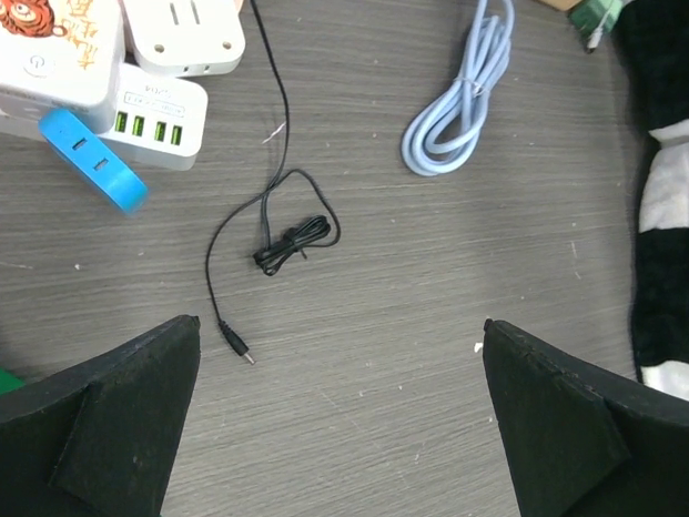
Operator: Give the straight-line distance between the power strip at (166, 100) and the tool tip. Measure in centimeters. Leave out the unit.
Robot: 21
